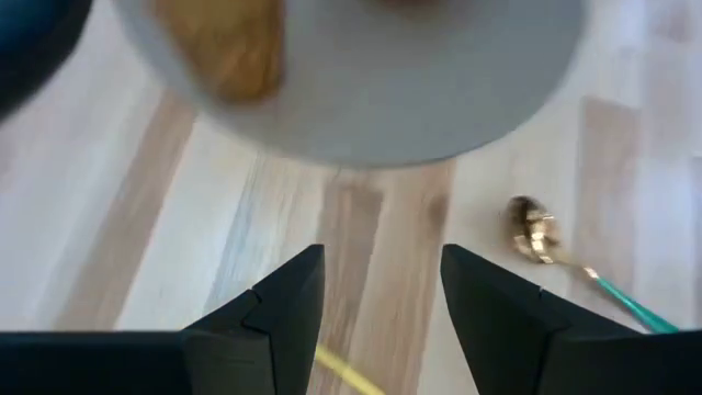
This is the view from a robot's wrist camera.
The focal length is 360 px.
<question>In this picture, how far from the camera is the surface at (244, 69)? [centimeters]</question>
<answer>20.4 centimeters</answer>
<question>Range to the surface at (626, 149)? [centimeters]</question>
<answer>25.9 centimeters</answer>
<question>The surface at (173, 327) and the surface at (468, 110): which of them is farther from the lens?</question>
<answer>The surface at (468, 110)</answer>
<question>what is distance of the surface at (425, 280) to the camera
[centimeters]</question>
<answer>22.1 centimeters</answer>
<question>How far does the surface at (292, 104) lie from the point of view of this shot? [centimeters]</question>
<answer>23.9 centimeters</answer>
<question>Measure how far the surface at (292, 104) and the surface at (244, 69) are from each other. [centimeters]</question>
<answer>4.3 centimeters</answer>
